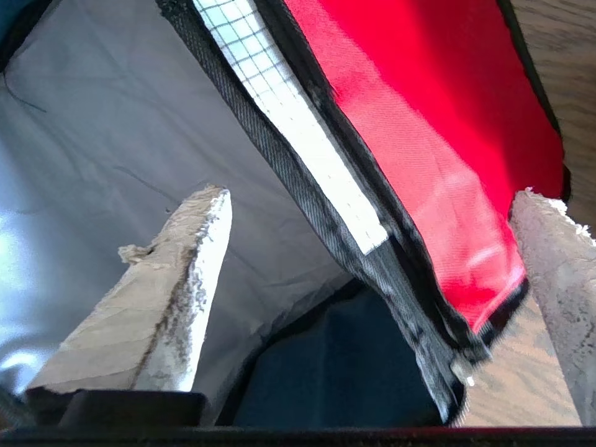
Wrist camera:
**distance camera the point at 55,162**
346 millimetres

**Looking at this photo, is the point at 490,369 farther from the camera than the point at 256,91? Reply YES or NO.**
YES

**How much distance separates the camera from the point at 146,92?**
311 millimetres

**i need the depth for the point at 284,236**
328 millimetres

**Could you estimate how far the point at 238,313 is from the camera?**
356 millimetres

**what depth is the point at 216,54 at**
134 millimetres

